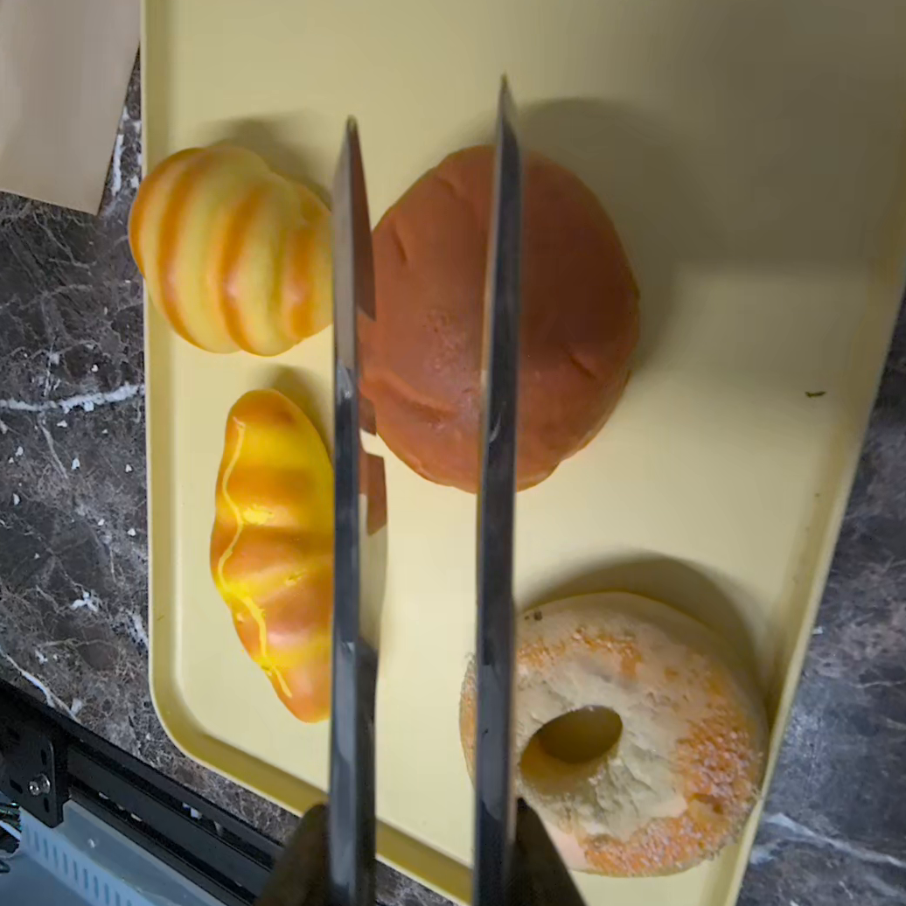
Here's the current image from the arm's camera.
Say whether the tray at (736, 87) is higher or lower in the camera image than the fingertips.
higher
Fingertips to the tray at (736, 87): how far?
~0.193 m
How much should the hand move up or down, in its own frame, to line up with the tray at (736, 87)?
0.109 m up
